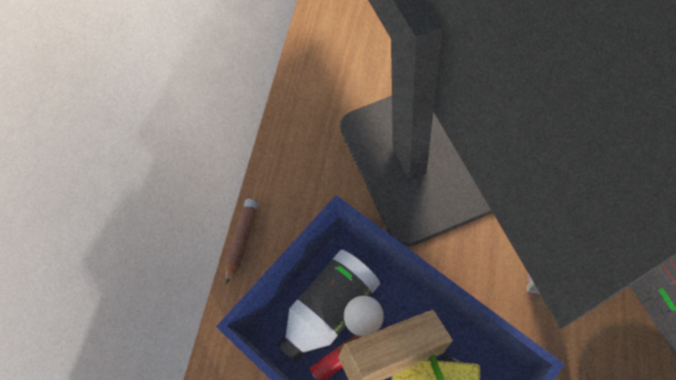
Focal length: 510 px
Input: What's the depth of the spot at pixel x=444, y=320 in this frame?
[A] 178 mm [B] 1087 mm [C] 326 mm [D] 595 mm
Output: [D]
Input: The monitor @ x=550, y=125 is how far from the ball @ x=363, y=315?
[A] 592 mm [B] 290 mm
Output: [B]
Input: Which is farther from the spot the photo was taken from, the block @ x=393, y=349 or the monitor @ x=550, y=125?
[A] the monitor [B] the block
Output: [B]
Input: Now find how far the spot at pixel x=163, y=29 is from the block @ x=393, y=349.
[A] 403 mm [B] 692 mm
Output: [B]
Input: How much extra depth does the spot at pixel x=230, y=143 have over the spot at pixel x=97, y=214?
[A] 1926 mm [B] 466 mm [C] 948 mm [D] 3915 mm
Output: [B]
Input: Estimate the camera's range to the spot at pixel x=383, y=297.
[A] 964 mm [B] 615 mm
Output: [B]
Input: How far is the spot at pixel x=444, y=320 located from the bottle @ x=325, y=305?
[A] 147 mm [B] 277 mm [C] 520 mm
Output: [A]
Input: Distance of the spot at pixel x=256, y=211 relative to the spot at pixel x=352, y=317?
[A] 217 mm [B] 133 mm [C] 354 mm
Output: [A]
